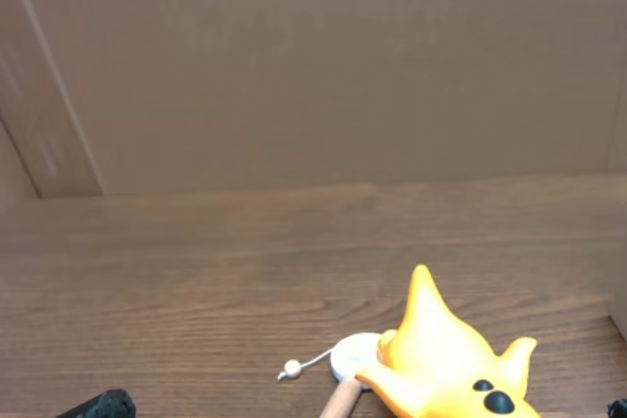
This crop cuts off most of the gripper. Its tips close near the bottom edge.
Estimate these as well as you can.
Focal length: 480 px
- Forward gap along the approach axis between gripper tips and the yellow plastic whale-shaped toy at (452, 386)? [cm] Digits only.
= 11.5
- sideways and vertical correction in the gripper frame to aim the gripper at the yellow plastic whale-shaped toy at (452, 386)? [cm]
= right 4.0 / down 9.8
